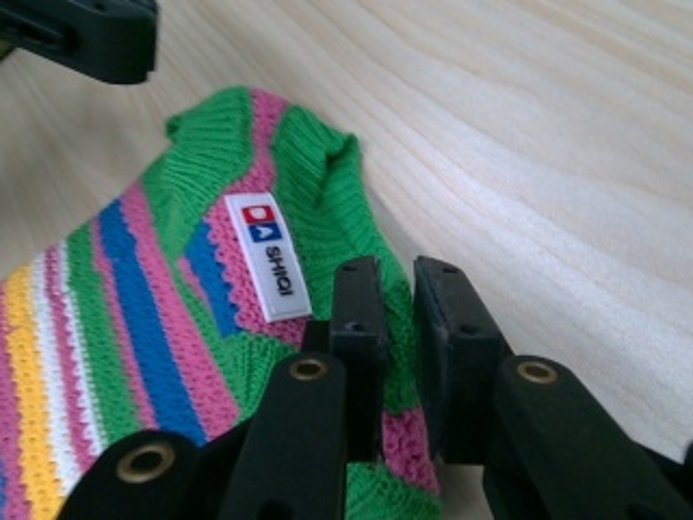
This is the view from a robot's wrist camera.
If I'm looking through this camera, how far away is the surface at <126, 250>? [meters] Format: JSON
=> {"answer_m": 0.187}
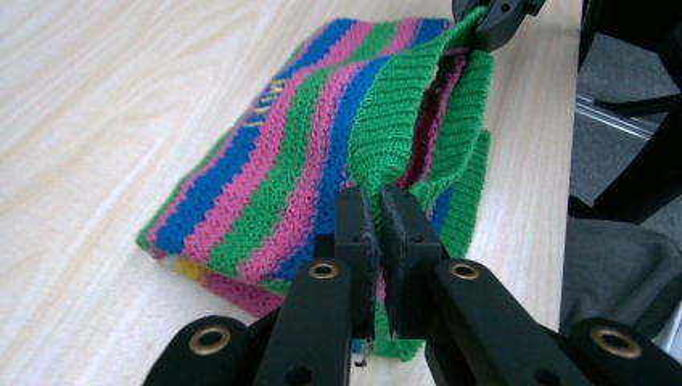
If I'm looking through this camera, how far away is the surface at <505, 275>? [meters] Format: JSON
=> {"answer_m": 0.179}
